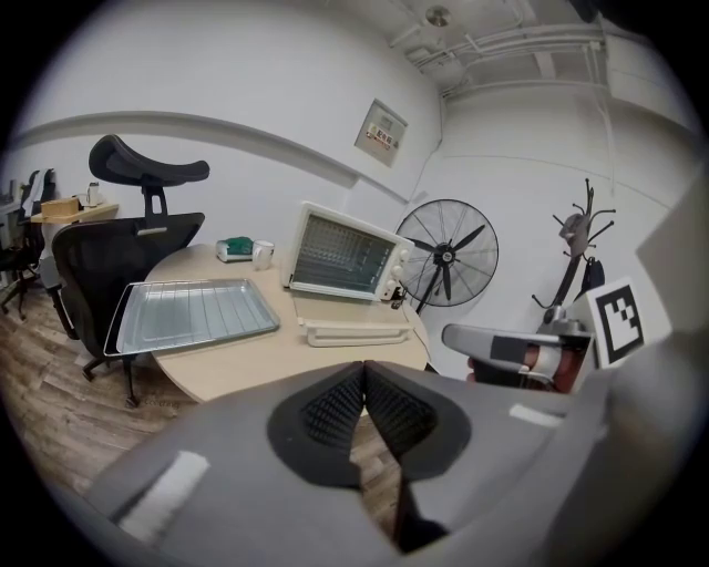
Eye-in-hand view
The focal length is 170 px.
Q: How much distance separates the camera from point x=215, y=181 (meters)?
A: About 0.93 meters
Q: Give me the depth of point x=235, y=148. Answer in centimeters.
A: About 90 centimeters
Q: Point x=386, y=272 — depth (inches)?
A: About 24 inches
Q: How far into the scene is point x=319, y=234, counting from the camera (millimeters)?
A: About 476 millimeters
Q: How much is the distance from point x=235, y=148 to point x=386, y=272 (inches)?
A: About 58 inches
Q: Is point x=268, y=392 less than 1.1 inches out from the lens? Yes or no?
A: No
